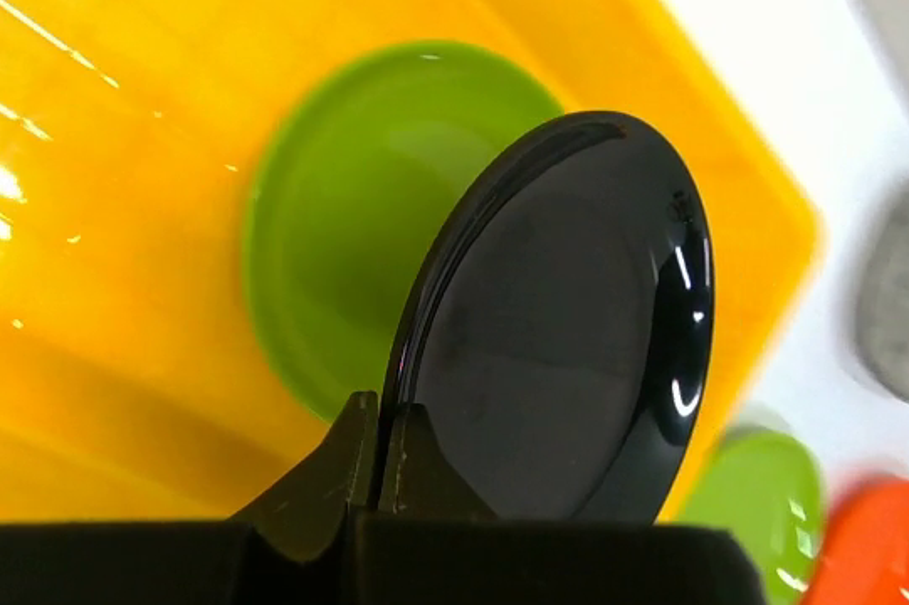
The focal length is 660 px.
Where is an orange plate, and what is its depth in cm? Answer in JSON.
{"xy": [877, 558], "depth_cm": 47.0}
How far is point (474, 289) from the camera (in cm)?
15.9
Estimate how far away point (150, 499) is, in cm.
22.9
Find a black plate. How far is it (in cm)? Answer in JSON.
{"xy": [553, 341], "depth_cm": 18.6}
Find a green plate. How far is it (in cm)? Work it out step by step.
Pixel: (373, 160)
Endpoints: (267, 355), (470, 46)
Apparent size = sqrt((470 - 267)^2 + (355 - 46)^2) = 370 px
Physical size ≈ 13.0 cm
Distance from the camera = focal length * physical size / apparent size = 660 * 13.0 / 370 = 23.2 cm
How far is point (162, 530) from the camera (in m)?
0.034
